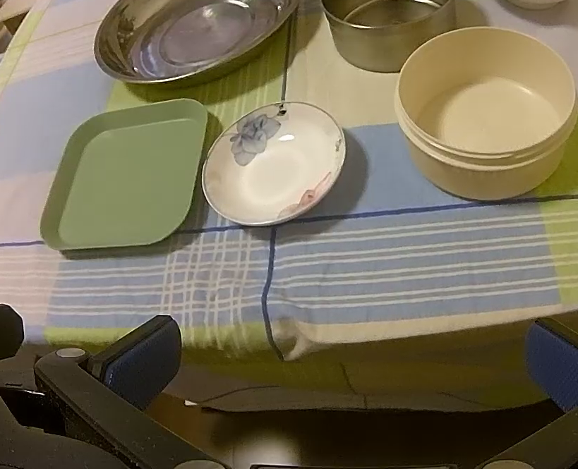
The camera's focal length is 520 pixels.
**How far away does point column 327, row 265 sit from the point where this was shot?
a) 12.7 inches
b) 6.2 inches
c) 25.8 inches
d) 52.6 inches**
a) 12.7 inches

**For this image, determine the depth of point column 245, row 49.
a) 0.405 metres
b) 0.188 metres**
a) 0.405 metres

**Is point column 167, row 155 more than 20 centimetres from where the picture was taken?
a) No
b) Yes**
b) Yes

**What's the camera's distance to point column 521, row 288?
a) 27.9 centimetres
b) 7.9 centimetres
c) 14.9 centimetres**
a) 27.9 centimetres

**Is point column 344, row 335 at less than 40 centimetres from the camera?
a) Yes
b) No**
a) Yes

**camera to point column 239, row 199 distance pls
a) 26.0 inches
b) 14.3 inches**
b) 14.3 inches

